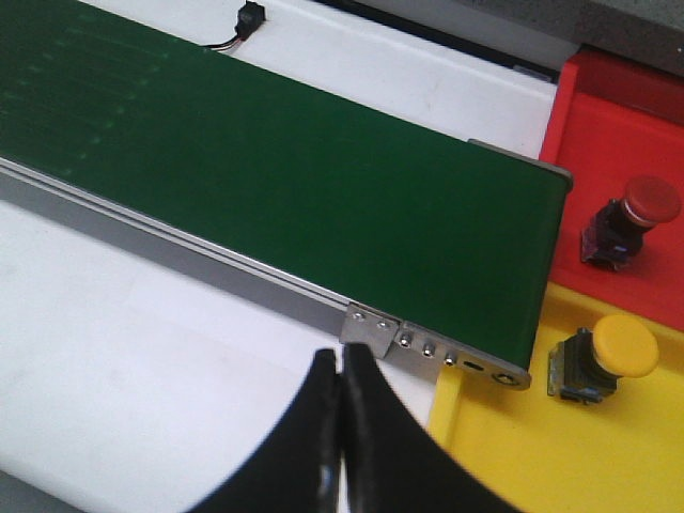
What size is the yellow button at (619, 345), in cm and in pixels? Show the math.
Real span ≈ 3.7 cm
Edge pixels: (593, 345), (656, 345)
Apparent span = 656 - 593 = 63 px
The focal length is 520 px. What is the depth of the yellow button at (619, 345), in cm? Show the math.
Distance from the camera = focal length · real span / apparent span = 520 · 3.7 / 63 = 30.5 cm
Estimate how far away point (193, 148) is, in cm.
36.0
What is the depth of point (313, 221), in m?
0.340
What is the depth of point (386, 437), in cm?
7.9
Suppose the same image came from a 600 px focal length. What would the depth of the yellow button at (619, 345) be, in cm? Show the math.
Distance from the camera = focal length · real span / apparent span = 600 · 3.7 / 63 = 35.2 cm
